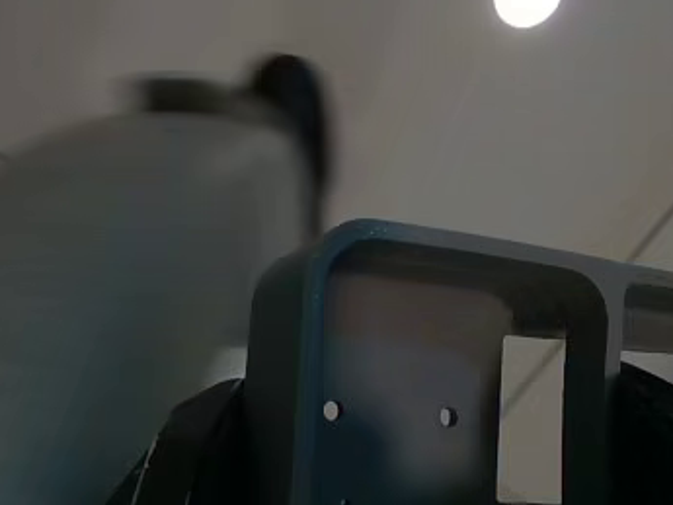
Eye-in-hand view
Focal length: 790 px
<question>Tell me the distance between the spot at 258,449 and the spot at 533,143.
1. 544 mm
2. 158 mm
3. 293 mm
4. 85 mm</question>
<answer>1</answer>
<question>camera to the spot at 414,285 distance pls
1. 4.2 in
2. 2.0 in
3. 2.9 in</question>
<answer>1</answer>
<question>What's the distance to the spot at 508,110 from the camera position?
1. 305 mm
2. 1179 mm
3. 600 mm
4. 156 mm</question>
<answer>3</answer>
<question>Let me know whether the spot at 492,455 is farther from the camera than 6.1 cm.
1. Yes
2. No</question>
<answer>1</answer>
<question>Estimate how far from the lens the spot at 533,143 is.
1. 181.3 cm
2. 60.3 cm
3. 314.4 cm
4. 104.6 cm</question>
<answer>2</answer>
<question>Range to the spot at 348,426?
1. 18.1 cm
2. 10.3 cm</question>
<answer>2</answer>
